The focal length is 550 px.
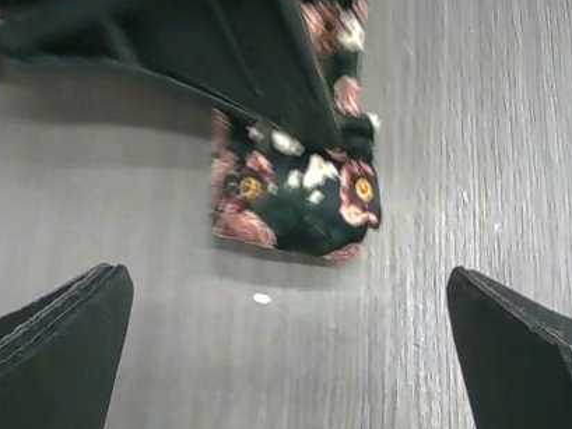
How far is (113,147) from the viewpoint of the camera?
239 mm

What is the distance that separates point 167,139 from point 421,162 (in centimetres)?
11.1

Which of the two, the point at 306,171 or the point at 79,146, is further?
the point at 79,146

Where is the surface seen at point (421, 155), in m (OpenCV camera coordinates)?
(0.059, -0.026, 0.237)

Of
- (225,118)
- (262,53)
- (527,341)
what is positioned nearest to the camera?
(527,341)

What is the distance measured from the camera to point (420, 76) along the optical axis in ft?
0.816

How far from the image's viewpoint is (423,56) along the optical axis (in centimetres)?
25.2

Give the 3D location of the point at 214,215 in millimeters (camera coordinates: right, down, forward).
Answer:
(-28, 1, 215)

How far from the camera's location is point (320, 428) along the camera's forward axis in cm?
20.6

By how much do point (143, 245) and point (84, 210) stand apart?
0.030m

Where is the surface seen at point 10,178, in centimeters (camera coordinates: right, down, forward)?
(-11.7, -1.5, 23.5)

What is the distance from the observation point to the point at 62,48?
7.48 inches

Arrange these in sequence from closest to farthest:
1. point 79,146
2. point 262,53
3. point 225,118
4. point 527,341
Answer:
point 527,341 → point 262,53 → point 225,118 → point 79,146

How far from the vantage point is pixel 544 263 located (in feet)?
0.735

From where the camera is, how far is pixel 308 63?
0.635 feet

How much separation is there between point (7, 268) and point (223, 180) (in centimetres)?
9.5

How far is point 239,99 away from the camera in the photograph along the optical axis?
0.663 feet

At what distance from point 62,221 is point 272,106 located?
10.1cm

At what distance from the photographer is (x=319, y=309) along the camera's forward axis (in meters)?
0.219

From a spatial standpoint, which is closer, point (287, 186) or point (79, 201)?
point (287, 186)

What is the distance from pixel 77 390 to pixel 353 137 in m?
0.139

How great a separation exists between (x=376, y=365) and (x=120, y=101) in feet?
0.517

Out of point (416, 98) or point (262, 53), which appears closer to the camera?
point (262, 53)
